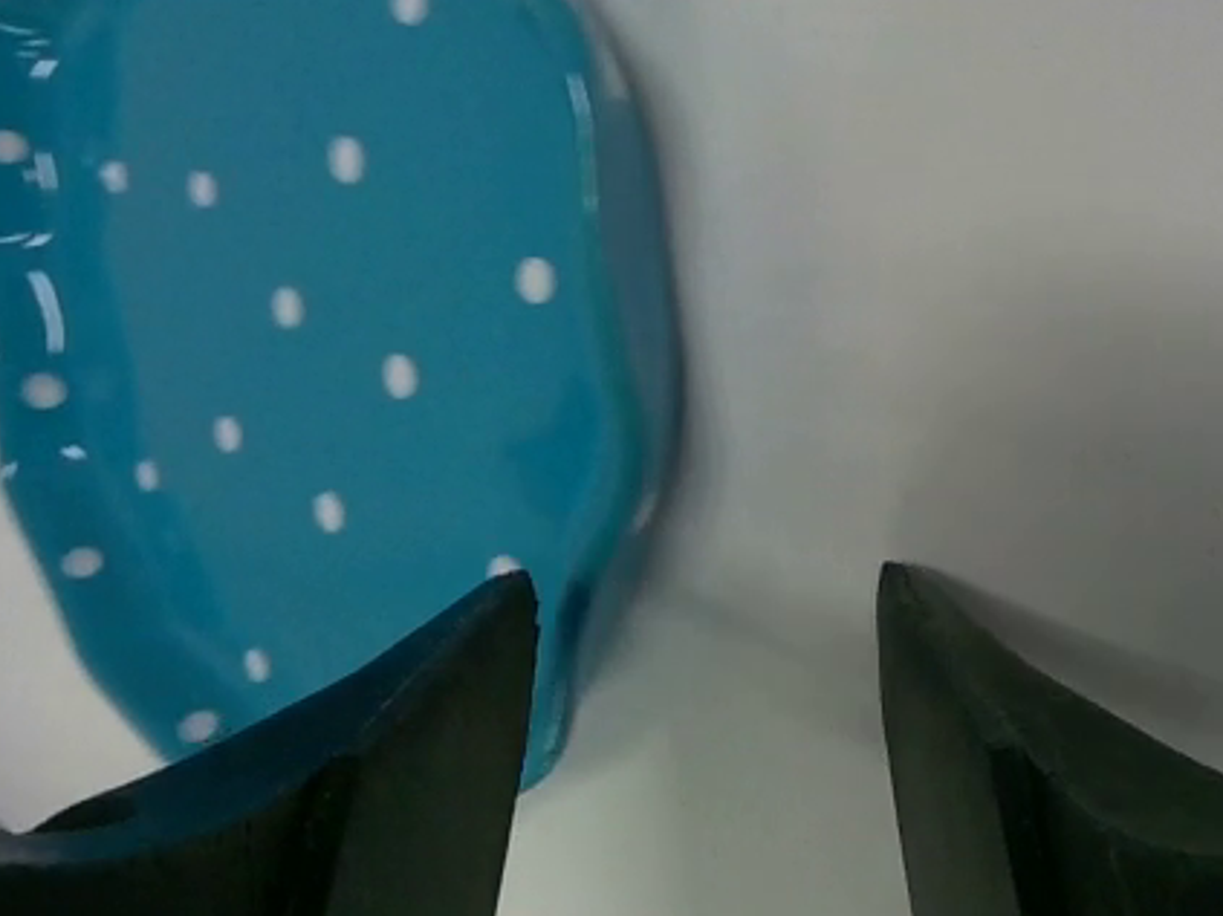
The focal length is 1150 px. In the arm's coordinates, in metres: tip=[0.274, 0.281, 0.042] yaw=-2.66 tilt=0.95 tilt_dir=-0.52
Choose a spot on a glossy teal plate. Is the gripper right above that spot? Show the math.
Glossy teal plate: pixel (319, 267)
Where the gripper would land: (778, 574)
Offset right in the picture ≈ -0.091 m
Offset up in the picture ≈ 0.046 m
Picture right, in the arm's axes = (cos(yaw), sin(yaw)) = (cos(-2.66), sin(-2.66)) = (-0.886, -0.463)
Picture up, in the arm's axes = (-sin(yaw), cos(yaw)) = (0.463, -0.886)
Move = offset right * picture right + offset up * picture up = -0.091 * (-0.886, -0.463) + 0.046 * (0.463, -0.886) = (0.102, 0.001) m
Target = tip + move = (0.274, 0.281) + (0.102, 0.001) = (0.376, 0.282) m
Distance to move = sqrt(0.102^2 + 0.001^2) = 0.102 m
Lined up (within 0.02 m)? 0.102 >= 0.02, so no
